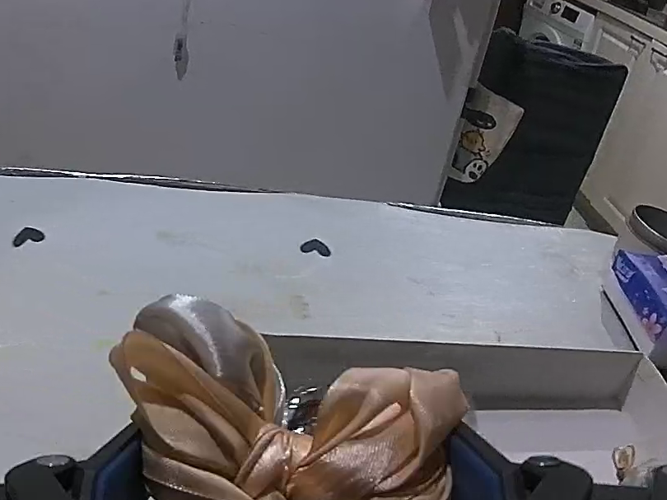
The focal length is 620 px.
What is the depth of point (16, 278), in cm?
45.4
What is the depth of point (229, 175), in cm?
126.3
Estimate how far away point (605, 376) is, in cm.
43.6
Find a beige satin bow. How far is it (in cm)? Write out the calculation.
Position in the image: (366, 485)
Edge pixels: (142, 433), (443, 446)
Span in pixels = √((443 − 142)² + (446 − 433)²) = 301 px
Actual span ≈ 6.3 cm
Distance from the camera = focal length × actual span ÷ span in pixels = 620 × 6.3 ÷ 301 = 13.0 cm
